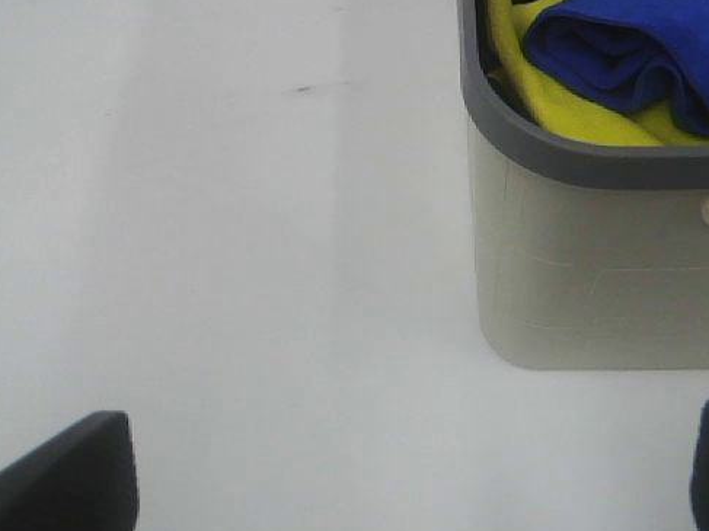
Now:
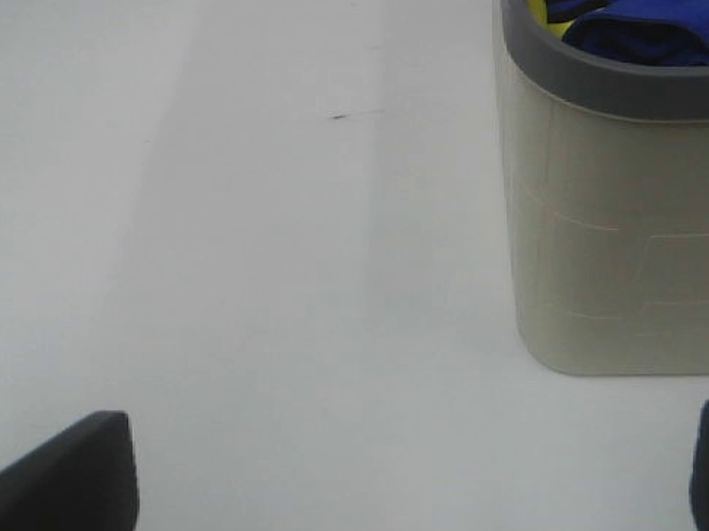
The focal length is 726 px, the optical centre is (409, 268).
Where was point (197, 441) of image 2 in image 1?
[174, 435]
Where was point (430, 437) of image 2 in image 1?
[396, 429]
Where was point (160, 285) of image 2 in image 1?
[130, 275]
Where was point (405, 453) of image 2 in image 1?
[372, 445]
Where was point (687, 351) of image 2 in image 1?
[637, 351]
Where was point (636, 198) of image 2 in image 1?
[588, 243]
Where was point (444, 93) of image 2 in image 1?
[411, 65]
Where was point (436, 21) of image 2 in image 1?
out of view
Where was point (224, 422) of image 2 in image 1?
[200, 416]
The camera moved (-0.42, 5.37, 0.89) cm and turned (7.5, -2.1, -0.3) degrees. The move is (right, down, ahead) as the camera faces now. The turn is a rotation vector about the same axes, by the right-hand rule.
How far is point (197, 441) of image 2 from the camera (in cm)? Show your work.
Same point in image 1: (174, 435)
Lens distortion: small
Corrected for the turn = (174, 435) rotated by (-7.5, 2.1, 0.3) degrees = (193, 535)
Disparity in y = 535 - 441 = 94 px
Pixels from centre = 535 - 268 = 267 px
Depth = (focal length · move down - pixels from centre · move ahead) / disparity = (726 · 5.37 - 267 · 0.89) / 94 = (3898.62 - 237.63) / 94 = 3660.99 / 94 = 38.9 cm
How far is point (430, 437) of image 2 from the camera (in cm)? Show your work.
Same point in image 1: (396, 429)
Lens distortion: small
Corrected for the turn = (396, 429) rotated by (-7.5, 2.1, 0.3) degrees = (422, 532)
Disparity in y = 532 - 437 = 95 px
Pixels from centre = 532 - 268 = 264 px
Depth = (focal length · move down - pixels from centre · move ahead) / disparity = (726 · 5.37 - 264 · 0.89) / 95 = (3898.62 - 234.96) / 95 = 3663.66 / 95 = 38.6 cm
